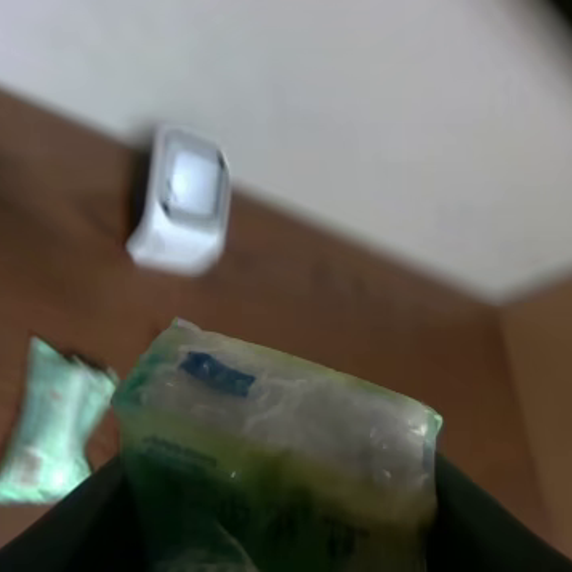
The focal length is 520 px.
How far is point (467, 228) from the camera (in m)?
0.84
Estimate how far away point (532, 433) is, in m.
1.00
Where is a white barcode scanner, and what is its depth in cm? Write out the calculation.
Position in the image: (177, 242)
Edges: (168, 272), (203, 140)
Apparent size = sqrt((203 - 168)^2 + (272 - 140)^2) = 137 px
Real size: about 14.7 cm
Distance from the camera = focal length * real size / apparent size = 520 * 14.7 / 137 = 55.8 cm
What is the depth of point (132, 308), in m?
0.53
